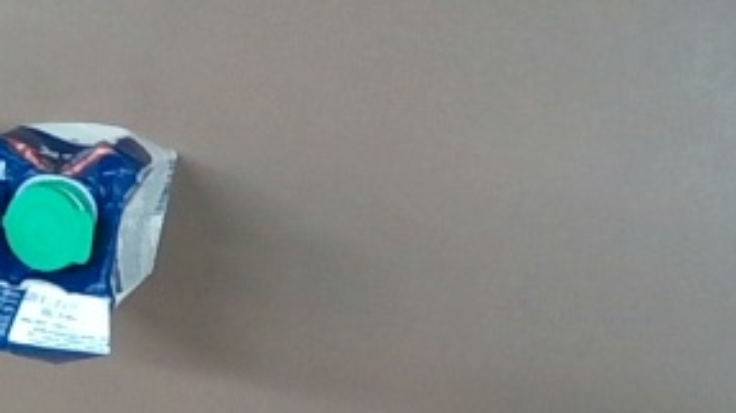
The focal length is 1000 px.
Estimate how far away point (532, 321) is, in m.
0.57
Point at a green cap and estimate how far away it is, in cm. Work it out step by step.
Location: (50, 219)
Endpoints: (50, 175), (50, 270)
Size in pixels = 270 - 175 = 95 px
Real size: about 3.5 cm
Depth = focal length * real size / size in pixels = 1000 * 3.5 / 95 = 36.8 cm
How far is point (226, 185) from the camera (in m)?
0.55
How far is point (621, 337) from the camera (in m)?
0.57
